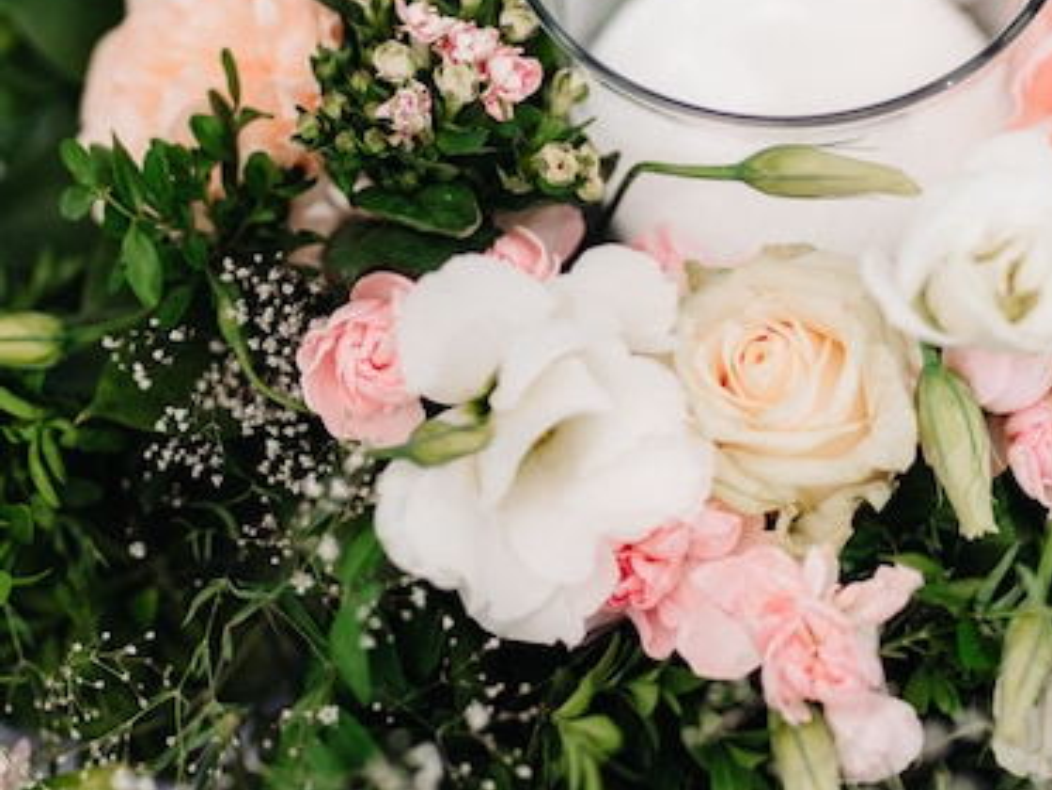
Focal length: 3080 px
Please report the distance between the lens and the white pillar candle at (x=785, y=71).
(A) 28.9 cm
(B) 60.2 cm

B

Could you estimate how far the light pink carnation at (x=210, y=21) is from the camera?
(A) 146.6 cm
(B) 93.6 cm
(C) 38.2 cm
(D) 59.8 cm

D

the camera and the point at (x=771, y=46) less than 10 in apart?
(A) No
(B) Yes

A

